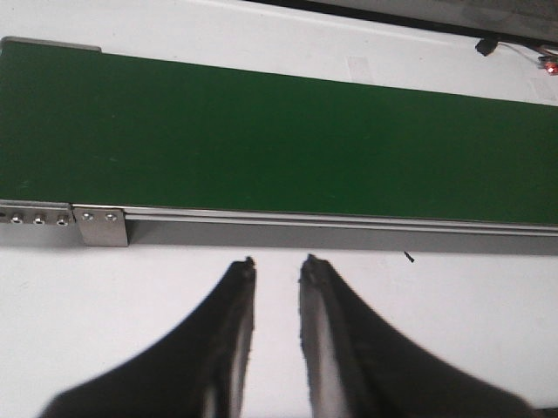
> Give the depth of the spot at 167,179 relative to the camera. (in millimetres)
From the lens, the spot at 167,179 is about 325 mm away.
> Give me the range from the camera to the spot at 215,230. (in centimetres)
The camera is separated from the spot at 215,230 by 39.0 cm.
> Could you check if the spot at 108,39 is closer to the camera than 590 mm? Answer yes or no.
yes
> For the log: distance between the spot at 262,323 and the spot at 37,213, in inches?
From the spot at 262,323 to the spot at 37,213 it is 7.5 in.
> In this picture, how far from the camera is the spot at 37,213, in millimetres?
The estimated depth of the spot at 37,213 from the camera is 297 mm.
